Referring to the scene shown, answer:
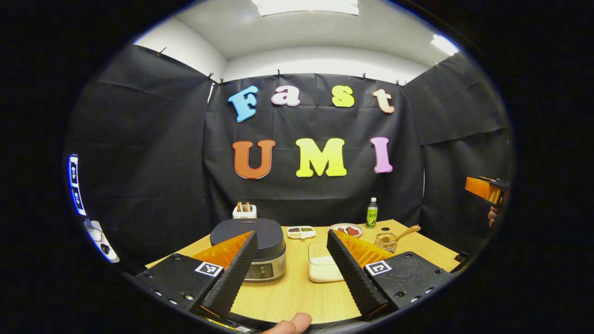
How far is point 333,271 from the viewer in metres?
0.349

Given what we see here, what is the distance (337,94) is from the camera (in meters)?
1.039

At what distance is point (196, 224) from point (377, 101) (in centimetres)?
183.3

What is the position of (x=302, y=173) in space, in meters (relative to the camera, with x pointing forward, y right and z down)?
(0.996, 0.042, 0.032)

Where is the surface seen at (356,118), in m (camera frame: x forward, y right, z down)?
(1.020, 0.471, -0.447)

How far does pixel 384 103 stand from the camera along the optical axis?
3.291ft

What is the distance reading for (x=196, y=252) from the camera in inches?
16.50

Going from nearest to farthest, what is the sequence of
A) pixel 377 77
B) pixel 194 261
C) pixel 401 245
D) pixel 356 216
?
1. pixel 194 261
2. pixel 401 245
3. pixel 356 216
4. pixel 377 77

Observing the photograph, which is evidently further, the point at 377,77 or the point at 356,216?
the point at 377,77

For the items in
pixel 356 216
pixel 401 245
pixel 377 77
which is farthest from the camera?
pixel 377 77

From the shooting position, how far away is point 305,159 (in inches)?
39.62

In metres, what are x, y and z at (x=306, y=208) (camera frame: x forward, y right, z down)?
(0.966, 0.074, 0.299)

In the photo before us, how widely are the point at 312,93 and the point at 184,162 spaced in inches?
44.40

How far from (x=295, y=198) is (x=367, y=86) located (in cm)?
127.4

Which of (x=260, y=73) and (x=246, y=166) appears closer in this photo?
(x=246, y=166)

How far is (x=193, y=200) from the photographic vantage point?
2.765 ft

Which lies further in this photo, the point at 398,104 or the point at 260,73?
the point at 260,73

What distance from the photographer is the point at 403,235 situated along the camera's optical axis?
37.0 centimetres

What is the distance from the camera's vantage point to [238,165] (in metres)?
0.994

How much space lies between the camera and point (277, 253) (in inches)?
12.26

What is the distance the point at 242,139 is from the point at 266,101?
0.401 meters

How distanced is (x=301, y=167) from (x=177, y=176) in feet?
2.848

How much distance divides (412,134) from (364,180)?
0.678 meters
